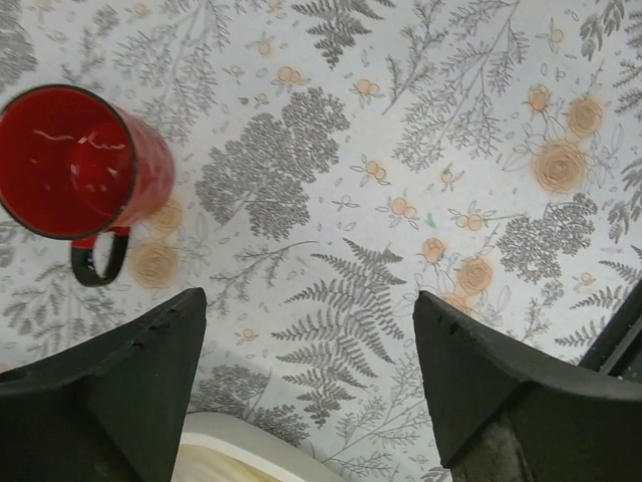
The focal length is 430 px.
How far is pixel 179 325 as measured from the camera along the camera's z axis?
119 millimetres

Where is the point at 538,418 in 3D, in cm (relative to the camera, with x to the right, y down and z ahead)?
(3.4, 2.8, 6.7)

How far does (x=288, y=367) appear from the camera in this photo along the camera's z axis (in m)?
0.349

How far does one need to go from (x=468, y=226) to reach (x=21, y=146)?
313 millimetres

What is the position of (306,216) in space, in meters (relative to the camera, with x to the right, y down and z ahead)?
(-0.012, -0.019, 0.337)

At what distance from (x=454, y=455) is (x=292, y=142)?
26.5 cm

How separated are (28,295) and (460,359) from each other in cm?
35.8

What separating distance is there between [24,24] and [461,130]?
339 millimetres

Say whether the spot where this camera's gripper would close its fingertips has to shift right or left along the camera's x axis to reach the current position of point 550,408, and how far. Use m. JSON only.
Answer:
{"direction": "right", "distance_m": 0.039}

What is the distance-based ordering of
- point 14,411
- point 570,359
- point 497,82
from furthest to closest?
point 570,359 > point 497,82 > point 14,411

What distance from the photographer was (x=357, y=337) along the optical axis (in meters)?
0.348

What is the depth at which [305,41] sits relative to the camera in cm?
32.3

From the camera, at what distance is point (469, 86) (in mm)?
330

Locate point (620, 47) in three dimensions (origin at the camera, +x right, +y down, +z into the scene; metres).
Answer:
(0.227, -0.146, 0.329)

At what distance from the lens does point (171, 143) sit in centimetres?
32.9

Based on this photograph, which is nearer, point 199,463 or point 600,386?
point 600,386

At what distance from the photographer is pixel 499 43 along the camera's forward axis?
327 mm

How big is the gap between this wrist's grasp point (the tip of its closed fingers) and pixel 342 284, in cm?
19.6

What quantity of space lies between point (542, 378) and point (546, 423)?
0.038 ft

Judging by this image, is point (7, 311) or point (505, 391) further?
point (7, 311)

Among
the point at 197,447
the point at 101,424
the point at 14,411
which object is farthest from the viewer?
the point at 197,447

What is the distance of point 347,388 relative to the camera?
0.352 metres

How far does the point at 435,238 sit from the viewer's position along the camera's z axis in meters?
0.341

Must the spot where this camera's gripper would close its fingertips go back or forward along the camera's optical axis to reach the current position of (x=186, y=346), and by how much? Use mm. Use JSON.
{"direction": "back", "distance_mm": 22}

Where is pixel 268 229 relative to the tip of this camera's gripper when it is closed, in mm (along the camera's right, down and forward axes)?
(-36, -29, 188)

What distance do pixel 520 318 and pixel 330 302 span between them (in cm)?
15.4
